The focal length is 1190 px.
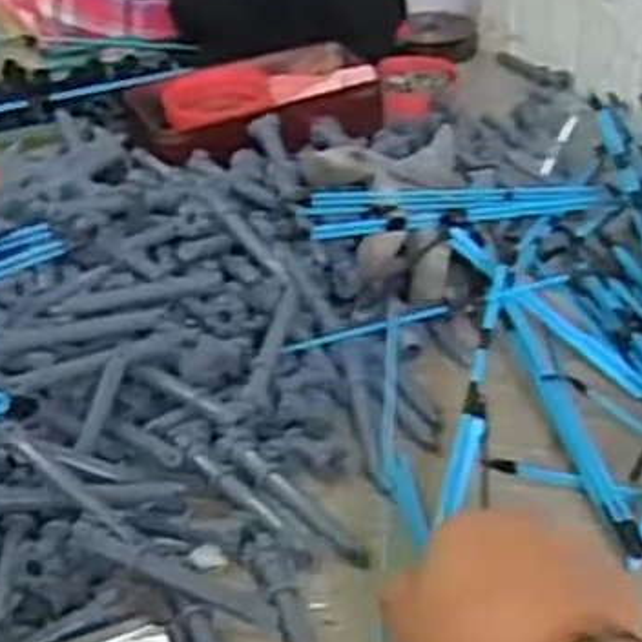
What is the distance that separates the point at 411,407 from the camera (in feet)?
2.068

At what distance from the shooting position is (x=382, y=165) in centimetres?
76.6

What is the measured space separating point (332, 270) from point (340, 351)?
6.7 cm

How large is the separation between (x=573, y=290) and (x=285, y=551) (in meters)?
0.237

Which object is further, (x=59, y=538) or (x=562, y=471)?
(x=562, y=471)

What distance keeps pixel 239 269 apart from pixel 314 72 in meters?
0.264

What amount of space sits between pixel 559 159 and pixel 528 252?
17.4 cm

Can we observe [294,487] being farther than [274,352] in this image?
No

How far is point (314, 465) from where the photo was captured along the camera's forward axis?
1.959 ft

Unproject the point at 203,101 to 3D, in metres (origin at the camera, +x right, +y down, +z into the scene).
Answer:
(-0.084, -0.158, 0.855)

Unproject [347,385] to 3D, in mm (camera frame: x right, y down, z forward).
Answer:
(14, 35, 639)

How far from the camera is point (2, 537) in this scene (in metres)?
0.532

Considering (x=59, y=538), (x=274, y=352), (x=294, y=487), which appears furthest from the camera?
(x=274, y=352)

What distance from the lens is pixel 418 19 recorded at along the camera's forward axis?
108.0 cm

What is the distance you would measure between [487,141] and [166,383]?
1.171 ft

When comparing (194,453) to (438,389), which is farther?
(438,389)

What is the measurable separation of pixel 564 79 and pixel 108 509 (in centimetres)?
59.2

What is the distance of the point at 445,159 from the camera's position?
0.789 metres

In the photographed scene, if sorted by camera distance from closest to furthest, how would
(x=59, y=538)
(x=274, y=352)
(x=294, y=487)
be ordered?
(x=59, y=538), (x=294, y=487), (x=274, y=352)

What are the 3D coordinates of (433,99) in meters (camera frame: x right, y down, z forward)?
(0.089, -0.176, 0.946)

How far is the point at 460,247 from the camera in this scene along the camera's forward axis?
684 millimetres

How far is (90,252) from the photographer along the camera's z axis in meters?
0.678

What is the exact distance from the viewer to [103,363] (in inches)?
23.81
